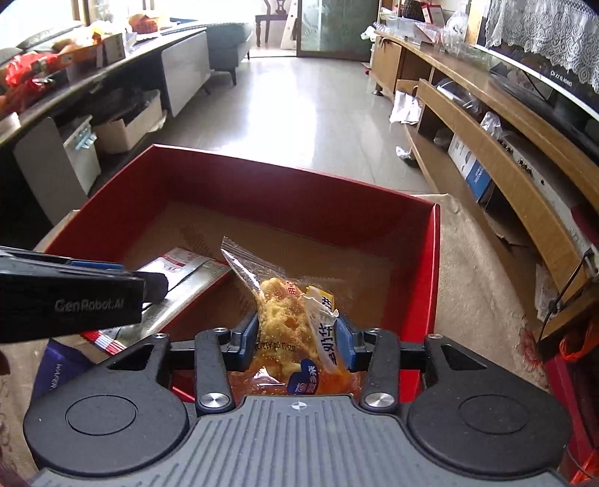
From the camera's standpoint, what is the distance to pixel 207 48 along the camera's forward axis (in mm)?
1077

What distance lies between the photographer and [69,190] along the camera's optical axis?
39.1 cm

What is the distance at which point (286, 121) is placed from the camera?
3.435 feet

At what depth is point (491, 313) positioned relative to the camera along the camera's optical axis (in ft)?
0.682

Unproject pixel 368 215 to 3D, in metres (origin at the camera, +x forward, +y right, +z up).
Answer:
(0.219, 0.055, 0.031)

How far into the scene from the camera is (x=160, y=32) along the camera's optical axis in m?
1.042

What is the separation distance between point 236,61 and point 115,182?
1.448 m

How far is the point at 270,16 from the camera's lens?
7.392ft

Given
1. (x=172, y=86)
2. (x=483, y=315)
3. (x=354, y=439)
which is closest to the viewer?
(x=354, y=439)

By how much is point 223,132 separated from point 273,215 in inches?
34.66

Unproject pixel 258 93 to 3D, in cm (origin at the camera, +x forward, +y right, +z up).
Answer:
(128.2, -22.0, 83.6)

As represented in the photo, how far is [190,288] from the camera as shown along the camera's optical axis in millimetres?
183

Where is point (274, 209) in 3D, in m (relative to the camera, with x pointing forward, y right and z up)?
(0.250, -0.023, 0.039)

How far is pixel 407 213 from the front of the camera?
0.205 m

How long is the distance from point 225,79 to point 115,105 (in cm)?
107.9

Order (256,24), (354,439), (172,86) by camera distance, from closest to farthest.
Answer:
(354,439) < (172,86) < (256,24)

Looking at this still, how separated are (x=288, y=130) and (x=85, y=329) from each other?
103.3 centimetres

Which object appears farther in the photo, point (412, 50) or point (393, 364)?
point (412, 50)

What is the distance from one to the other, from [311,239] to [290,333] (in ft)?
0.488

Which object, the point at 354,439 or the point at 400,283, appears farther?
the point at 400,283

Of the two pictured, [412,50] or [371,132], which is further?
[371,132]

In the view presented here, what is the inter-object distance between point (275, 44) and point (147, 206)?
10.020 feet

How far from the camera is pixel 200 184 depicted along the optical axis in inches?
10.19
